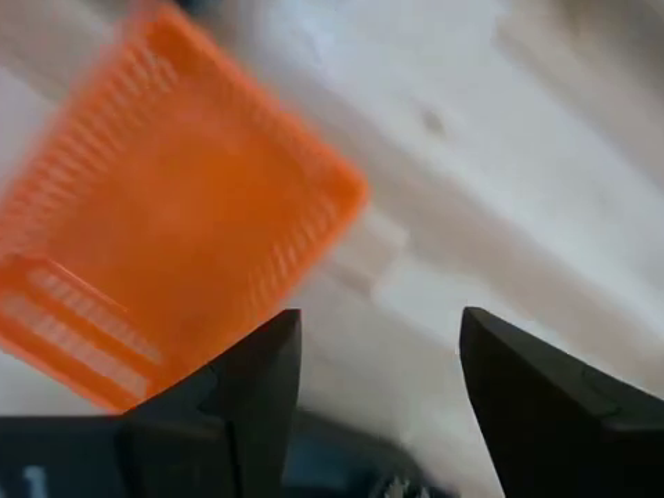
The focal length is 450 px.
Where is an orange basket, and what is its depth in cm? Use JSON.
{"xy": [183, 199], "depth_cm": 23.6}
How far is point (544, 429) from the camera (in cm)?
6.9
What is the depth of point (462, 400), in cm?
29.9
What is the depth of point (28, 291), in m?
0.229
